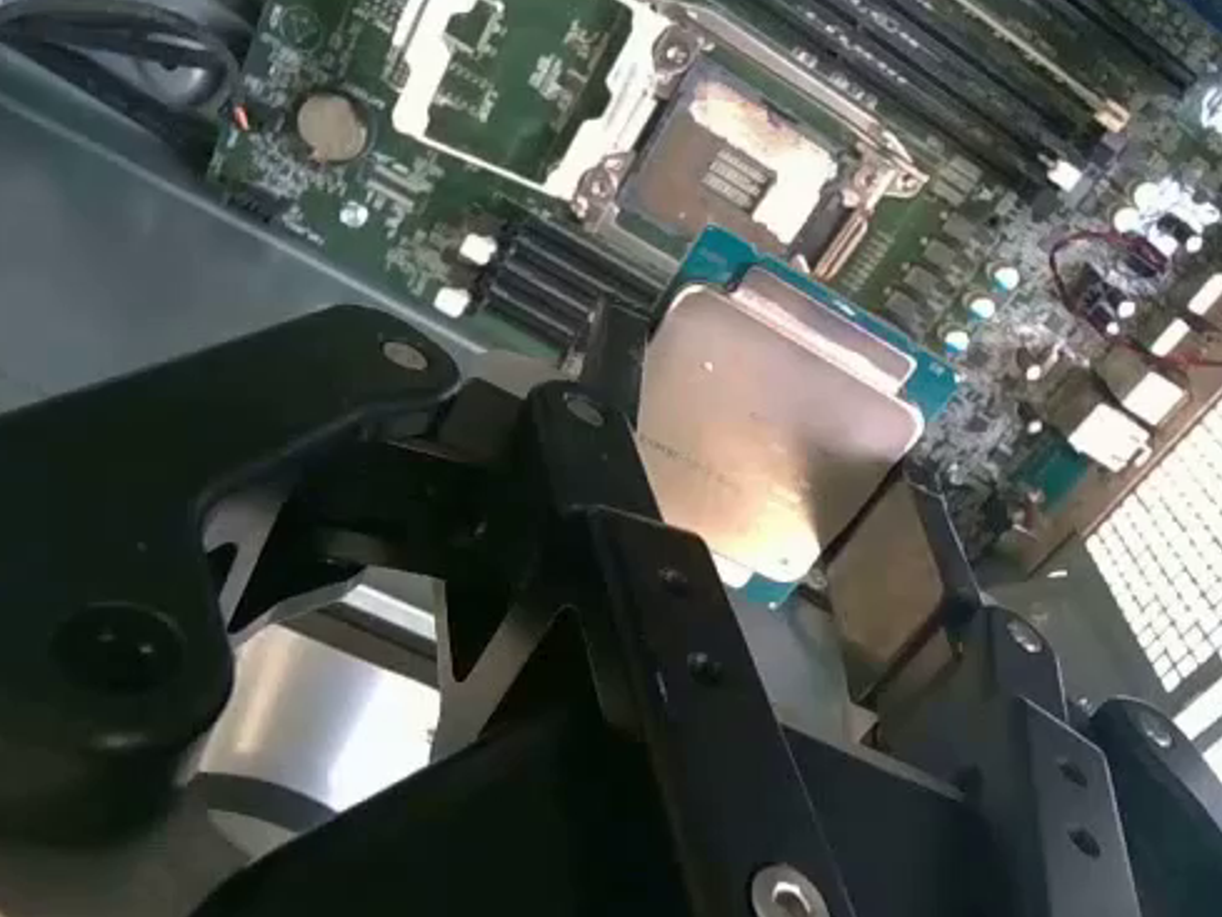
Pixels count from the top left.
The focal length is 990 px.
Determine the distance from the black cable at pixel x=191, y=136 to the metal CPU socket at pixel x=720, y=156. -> 17.2 cm
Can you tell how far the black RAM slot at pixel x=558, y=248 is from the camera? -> 31.9 cm
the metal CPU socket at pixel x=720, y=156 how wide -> 5.3 cm
